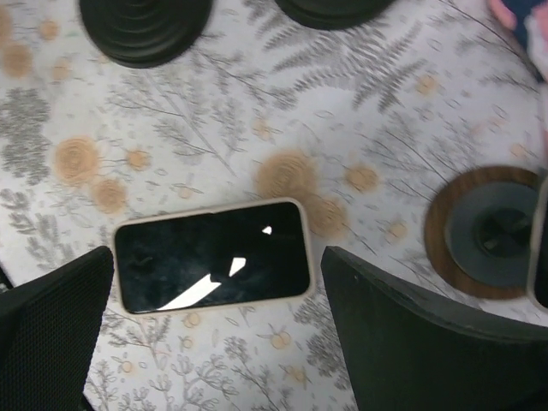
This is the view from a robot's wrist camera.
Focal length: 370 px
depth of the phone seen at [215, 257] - 27 cm
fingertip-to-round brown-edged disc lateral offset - Right 19 cm
